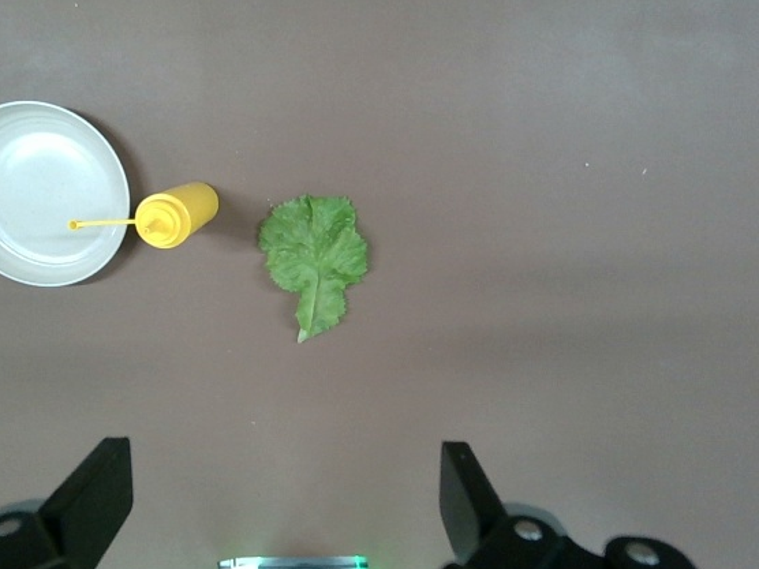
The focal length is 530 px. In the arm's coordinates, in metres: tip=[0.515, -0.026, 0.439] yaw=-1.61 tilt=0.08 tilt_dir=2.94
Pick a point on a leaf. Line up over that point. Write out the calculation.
Leaf: at (314, 249)
Where the gripper would land: (316, 242)
Offset right in the picture ~ -0.002 m
Offset up in the picture ~ -0.007 m
Picture right, in the arm's axes = (cos(yaw), sin(yaw)) = (cos(-1.61), sin(-1.61)) = (-0.039, -0.999)
Picture up, in the arm's axes = (-sin(yaw), cos(yaw)) = (0.999, -0.039)
Move = offset right * picture right + offset up * picture up = -0.002 * (-0.039, -0.999) + (-0.007) * (0.999, -0.039) = (-0.007, 0.002) m
Goal = tip + move = (0.515, -0.026) + (-0.007, 0.002) = (0.508, -0.024) m
Distance to move = sqrt((-0.007)**2 + 0.002**2) = 0.007 m
Lined up before moving (within 0.02 m)? 0.007 < 0.02, so yes
